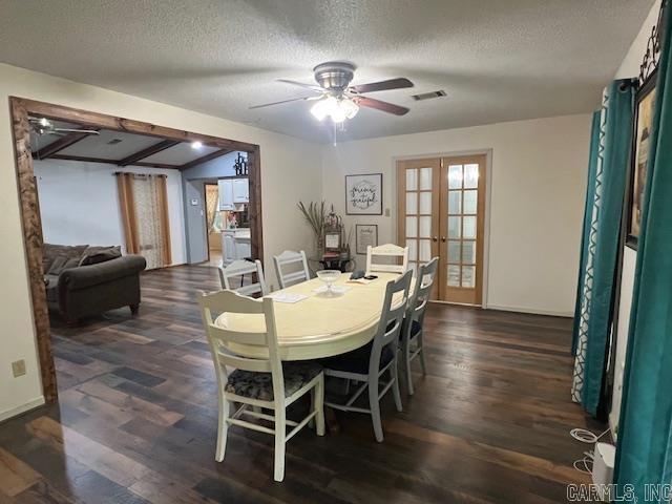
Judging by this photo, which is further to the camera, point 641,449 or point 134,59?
point 134,59

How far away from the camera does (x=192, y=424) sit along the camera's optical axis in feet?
7.68

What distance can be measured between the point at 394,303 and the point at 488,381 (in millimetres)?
1181

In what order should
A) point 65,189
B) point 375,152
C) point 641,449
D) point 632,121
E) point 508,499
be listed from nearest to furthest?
1. point 641,449
2. point 508,499
3. point 632,121
4. point 375,152
5. point 65,189

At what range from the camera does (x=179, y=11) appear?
1.81 m

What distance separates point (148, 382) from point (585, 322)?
3265 mm

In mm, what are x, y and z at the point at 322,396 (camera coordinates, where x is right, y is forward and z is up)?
(-78, 2176, -860)

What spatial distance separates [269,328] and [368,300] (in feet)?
3.12

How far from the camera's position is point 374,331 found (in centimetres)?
203

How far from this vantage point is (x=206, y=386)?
283cm

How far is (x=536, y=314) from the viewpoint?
14.7 feet

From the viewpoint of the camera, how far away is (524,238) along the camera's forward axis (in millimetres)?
4480

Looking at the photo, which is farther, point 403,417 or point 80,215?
point 80,215

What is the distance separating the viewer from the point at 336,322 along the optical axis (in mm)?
2010

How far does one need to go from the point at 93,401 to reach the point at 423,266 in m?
2.57

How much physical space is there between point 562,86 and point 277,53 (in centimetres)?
240

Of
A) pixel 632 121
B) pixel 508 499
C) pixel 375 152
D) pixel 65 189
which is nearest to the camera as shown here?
pixel 508 499

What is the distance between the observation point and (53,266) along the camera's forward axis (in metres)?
5.03

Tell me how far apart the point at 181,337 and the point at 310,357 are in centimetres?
265

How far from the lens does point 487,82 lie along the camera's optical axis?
9.55 feet

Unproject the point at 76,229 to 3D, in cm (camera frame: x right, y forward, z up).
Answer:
(-487, 684, 42)

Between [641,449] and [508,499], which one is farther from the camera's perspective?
[508,499]

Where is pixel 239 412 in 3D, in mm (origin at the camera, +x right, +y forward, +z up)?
(-544, 2068, -907)
